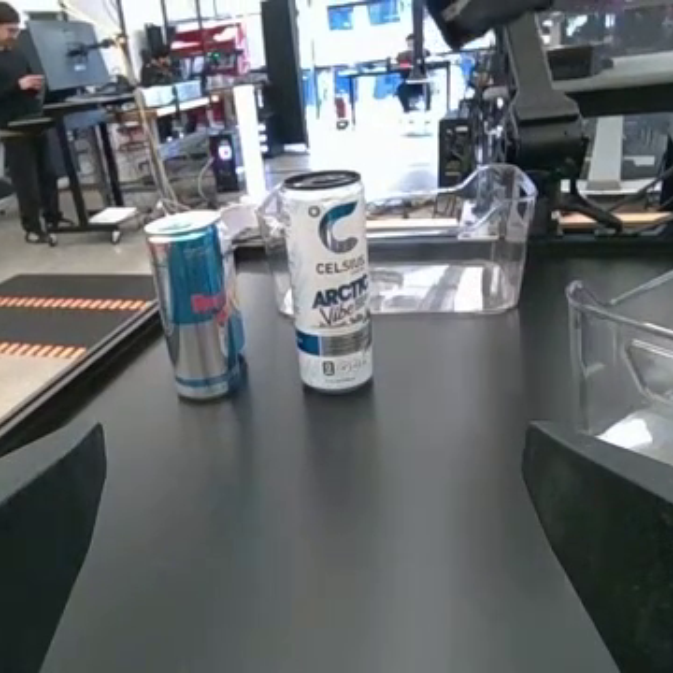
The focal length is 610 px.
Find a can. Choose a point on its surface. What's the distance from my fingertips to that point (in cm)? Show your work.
Where the fingertips would meet: at (326, 448), depth ≈ 11.0 cm
Can: at (322, 195), depth ≈ 40.6 cm
Forward = object depth − fingertip depth = 40.6 − 11.0 = 29.6 cm
Right of the fingertips ≈ 2.5 cm
Down from the fingertips ≈ -11.8 cm
Distance = √(forward² + right² + down²) = √(29.6² + 2.5² + (-11.8)²) = 32.0 cm
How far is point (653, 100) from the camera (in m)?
1.076
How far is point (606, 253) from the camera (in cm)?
64.9
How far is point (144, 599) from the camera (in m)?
0.302
